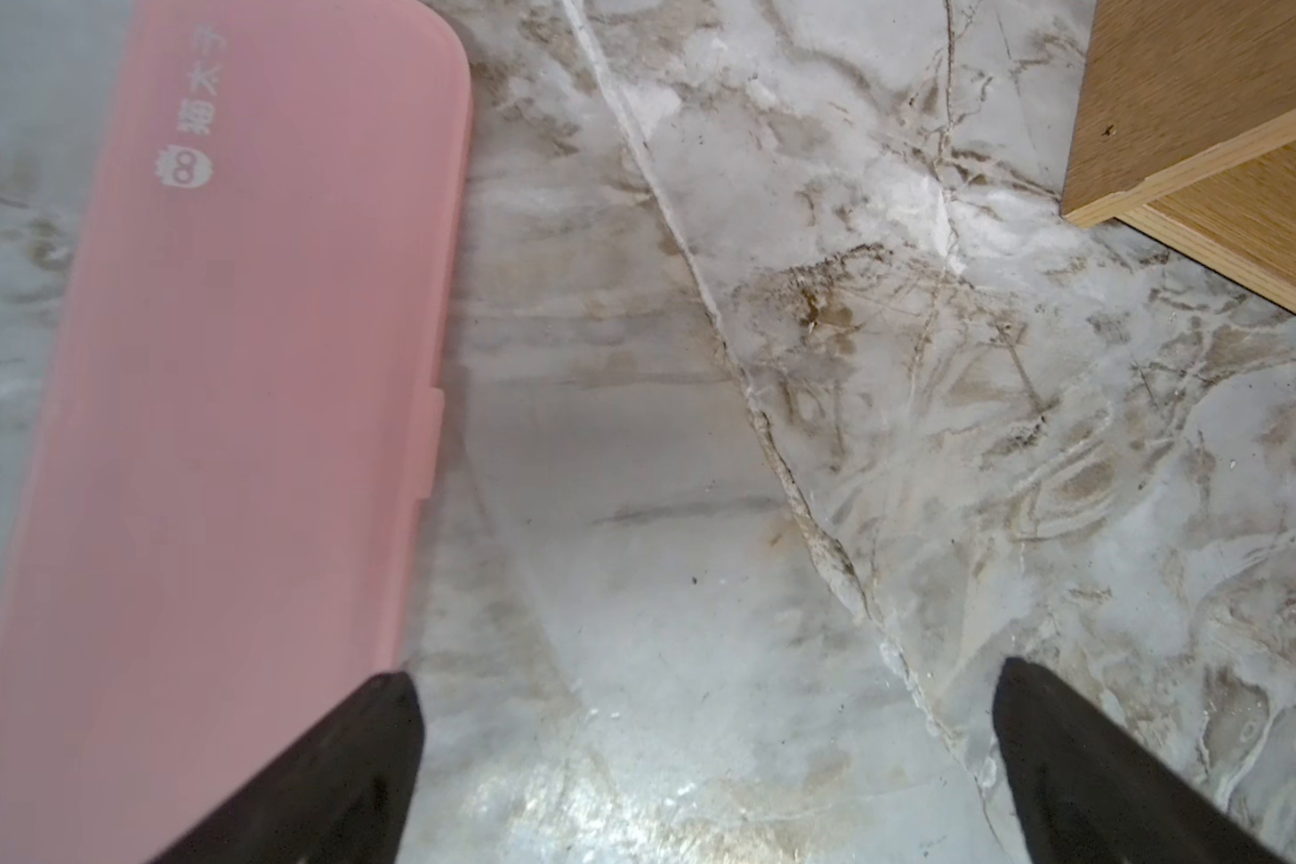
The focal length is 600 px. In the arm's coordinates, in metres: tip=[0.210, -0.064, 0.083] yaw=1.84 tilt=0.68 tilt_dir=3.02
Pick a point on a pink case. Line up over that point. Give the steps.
Pink case: pixel (229, 477)
Where the gripper would land: (628, 595)
Gap right in the picture ≈ -0.098 m
Gap up in the picture ≈ 0.032 m
Picture right, in the arm's axes = (cos(yaw), sin(yaw)) = (cos(1.84), sin(1.84)) = (-0.266, 0.964)
Picture up, in the arm's axes = (-sin(yaw), cos(yaw)) = (-0.964, -0.266)
Move = gap right · picture right + gap up · picture up = -0.098 · (-0.266, 0.964) + 0.032 · (-0.964, -0.266) = (-0.005, -0.103) m
New position = tip + move = (0.210, -0.064) + (-0.005, -0.103) = (0.205, -0.167) m
Length of the move = √((-0.005)² + (-0.103)²) = 0.103 m
Already lined up (within 0.02 m)? 0.103 ≥ 0.02, so no
